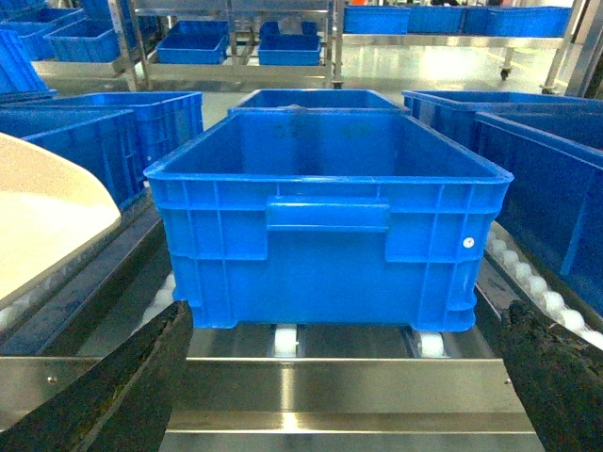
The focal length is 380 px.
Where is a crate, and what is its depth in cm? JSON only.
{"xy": [326, 227], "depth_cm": 31.7}
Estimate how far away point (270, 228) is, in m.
0.316
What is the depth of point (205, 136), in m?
0.501
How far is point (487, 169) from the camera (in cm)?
35.5
